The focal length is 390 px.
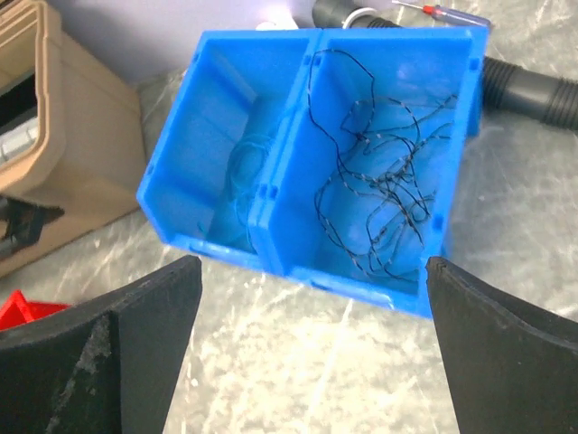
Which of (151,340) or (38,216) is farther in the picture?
(38,216)

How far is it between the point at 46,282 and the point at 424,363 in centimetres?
54.3

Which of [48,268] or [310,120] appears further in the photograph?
[48,268]

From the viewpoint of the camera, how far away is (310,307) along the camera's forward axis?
0.419 metres

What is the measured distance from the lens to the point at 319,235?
418 mm

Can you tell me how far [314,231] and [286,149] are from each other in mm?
99

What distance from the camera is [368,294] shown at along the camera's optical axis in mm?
340

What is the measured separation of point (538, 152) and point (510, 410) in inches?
14.33

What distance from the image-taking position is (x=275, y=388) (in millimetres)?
410

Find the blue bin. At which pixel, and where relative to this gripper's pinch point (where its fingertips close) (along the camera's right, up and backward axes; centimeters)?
[172,172], offset (-13.4, 6.6, -28.7)

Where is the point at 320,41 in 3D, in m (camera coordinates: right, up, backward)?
(0.031, 0.169, -0.374)

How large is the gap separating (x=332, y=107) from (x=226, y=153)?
0.166 meters

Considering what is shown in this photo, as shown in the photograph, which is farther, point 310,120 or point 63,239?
point 63,239

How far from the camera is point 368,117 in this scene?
17.81 inches

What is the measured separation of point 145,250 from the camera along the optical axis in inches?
21.36

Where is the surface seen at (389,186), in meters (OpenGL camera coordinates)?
(0.110, 0.033, -0.417)

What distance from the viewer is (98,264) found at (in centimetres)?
57.2

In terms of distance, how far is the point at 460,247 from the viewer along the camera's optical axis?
370 mm
